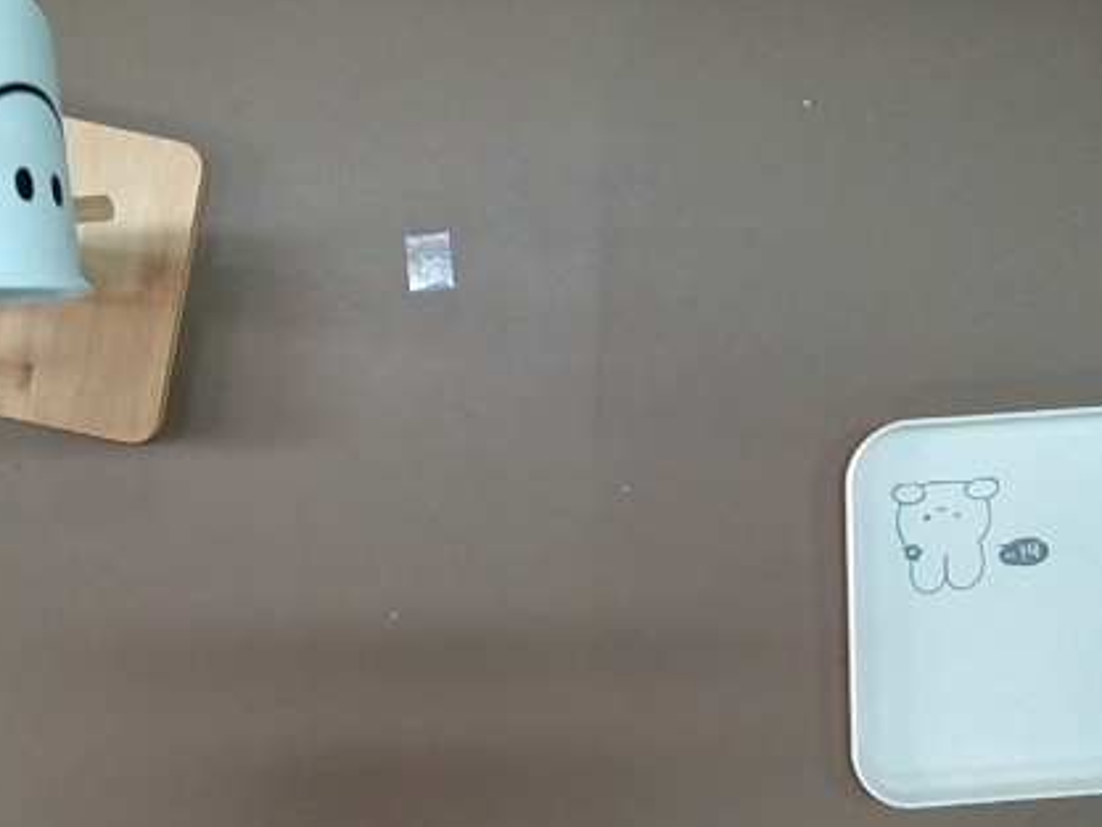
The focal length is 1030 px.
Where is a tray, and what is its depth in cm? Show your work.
Location: (1068, 577)
Edges: (1058, 413), (1085, 792)
Size in pixels = sqrt((1085 - 1058)**2 + (792 - 413)**2) = 380 px
Real size ~ 22.0 cm
Distance = focal length * real size / size in pixels = 1030 * 22.0 / 380 = 59.6 cm
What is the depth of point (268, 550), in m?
0.571
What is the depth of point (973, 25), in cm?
53.9
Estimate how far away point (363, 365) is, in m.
0.559
